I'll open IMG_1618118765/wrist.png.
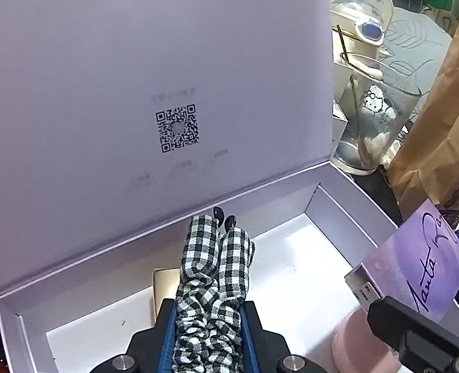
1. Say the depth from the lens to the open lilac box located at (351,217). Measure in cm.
It's 18.8 cm away.
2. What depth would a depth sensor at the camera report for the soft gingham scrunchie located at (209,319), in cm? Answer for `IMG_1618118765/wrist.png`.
Approximately 9.8 cm.
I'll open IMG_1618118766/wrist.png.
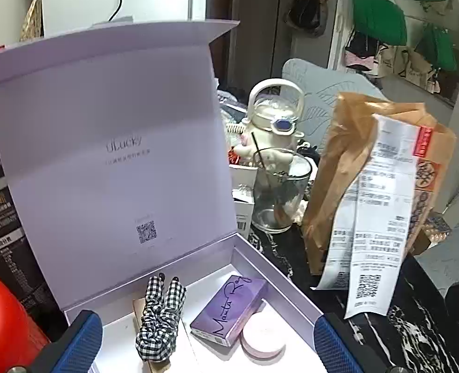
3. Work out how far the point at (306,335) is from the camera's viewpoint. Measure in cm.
The point at (306,335) sits about 27.9 cm away.
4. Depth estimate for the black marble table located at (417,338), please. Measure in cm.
About 29.0 cm.
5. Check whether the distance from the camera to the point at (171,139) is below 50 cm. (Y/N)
Y.
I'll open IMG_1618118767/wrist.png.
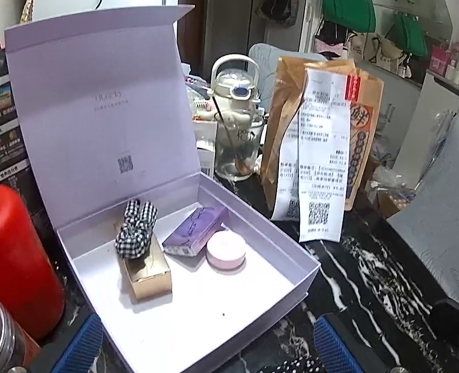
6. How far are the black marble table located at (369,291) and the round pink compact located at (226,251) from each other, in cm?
Close to 20.6 cm.
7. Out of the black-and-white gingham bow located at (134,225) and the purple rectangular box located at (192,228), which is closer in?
I'd say the black-and-white gingham bow.
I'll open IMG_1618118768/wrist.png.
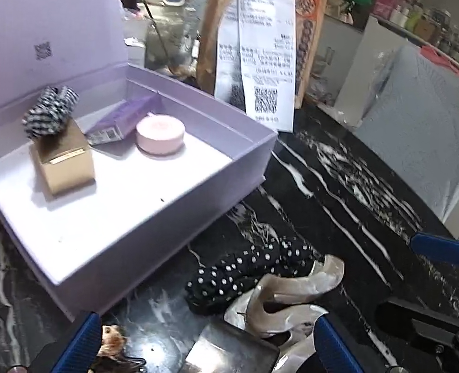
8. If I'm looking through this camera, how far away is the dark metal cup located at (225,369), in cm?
I'd estimate 12.0 cm.
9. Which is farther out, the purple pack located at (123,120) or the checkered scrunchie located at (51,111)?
The purple pack is the more distant one.
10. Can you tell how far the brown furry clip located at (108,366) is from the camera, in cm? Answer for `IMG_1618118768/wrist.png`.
Roughly 11.9 cm from the viewpoint.
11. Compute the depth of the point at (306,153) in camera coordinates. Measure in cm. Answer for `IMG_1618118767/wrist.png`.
Looks like 39.0 cm.
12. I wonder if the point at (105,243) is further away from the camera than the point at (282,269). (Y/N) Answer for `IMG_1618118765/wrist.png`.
N.
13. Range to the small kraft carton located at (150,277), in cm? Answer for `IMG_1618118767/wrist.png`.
About 27.6 cm from the camera.
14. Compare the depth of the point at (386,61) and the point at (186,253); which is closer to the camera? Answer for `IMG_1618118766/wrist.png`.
Pretty sure it's the point at (186,253).
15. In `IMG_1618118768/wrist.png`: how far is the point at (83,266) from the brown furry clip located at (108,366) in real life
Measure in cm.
Roughly 5.6 cm in a straight line.
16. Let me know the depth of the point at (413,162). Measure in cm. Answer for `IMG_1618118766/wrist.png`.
Its depth is about 29.0 cm.
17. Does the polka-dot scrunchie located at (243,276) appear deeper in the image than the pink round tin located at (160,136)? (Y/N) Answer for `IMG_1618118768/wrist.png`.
N.
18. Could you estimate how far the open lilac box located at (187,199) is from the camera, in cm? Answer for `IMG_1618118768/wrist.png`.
The open lilac box located at (187,199) sits about 17.9 cm away.
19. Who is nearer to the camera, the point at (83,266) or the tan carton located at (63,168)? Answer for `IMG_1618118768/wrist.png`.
That would be the point at (83,266).
